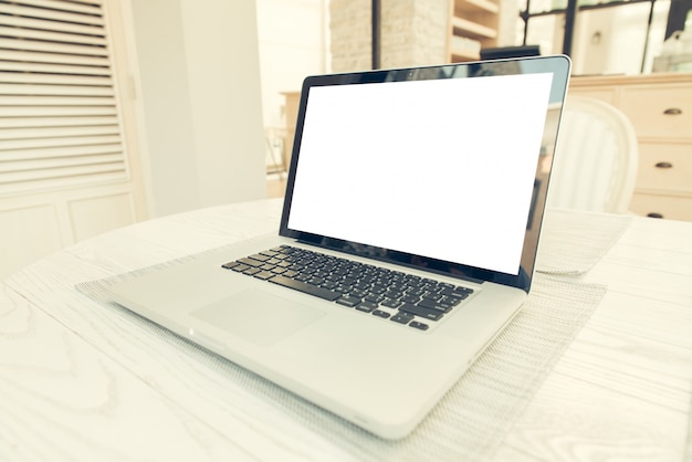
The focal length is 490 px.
The range from the camera to the woven placemat near x=577, y=240 is six hundred ninety-seven millimetres.
At full length, the keyboard key near x=421, y=312 measures close to thirty-six millimetres.
Measured from the camera, the closer of the keyboard key near x=421, y=312 and the laptop keyboard is the keyboard key.
From the viewpoint of this photo, the laptop lid is five hundred thirty millimetres away.
